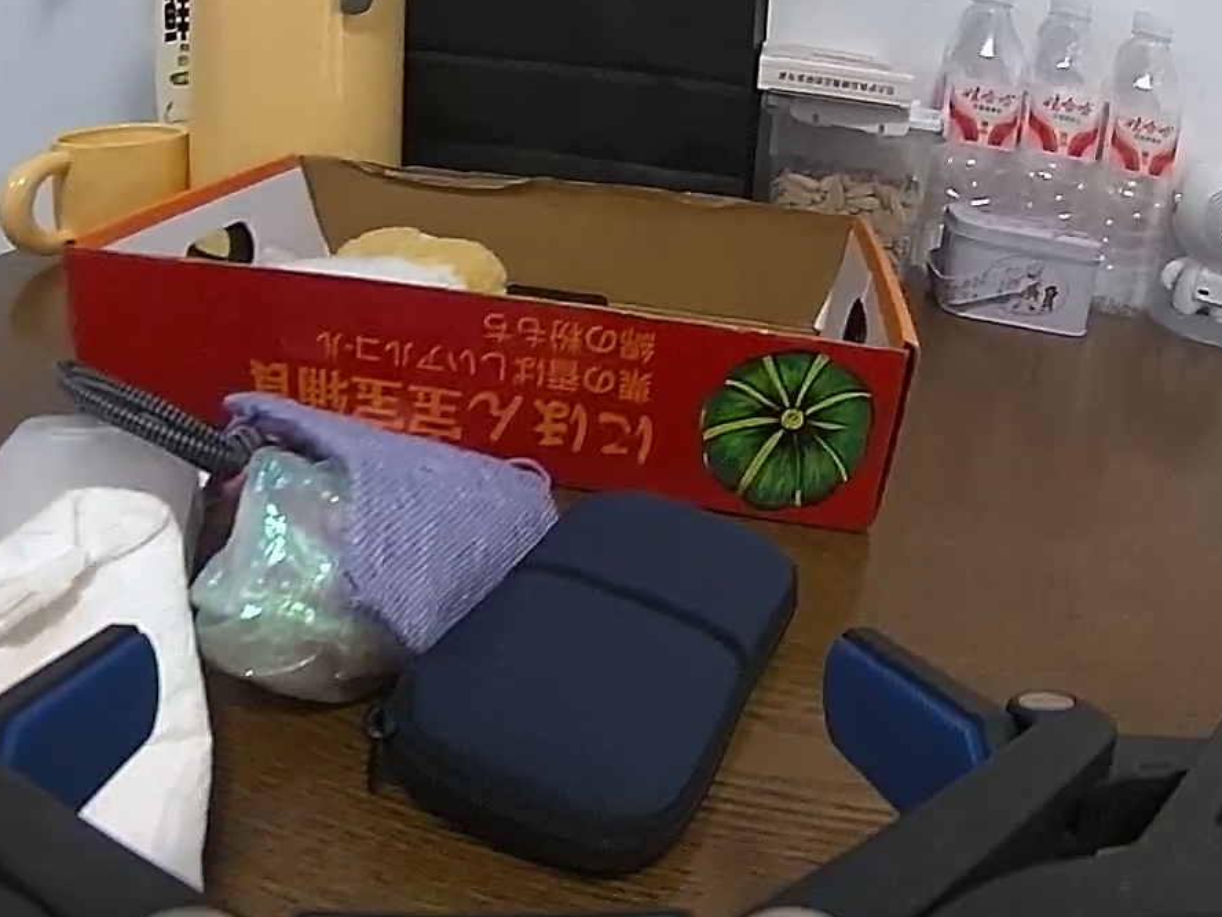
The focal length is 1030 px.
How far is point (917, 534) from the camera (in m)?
0.349
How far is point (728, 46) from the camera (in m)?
0.624
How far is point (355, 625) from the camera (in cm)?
22.8
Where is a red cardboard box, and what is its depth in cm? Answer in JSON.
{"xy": [717, 353], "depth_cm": 33.2}
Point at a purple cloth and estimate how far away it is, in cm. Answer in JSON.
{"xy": [442, 521], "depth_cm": 24.7}
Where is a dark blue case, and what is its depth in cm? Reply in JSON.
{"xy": [564, 726], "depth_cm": 20.6}
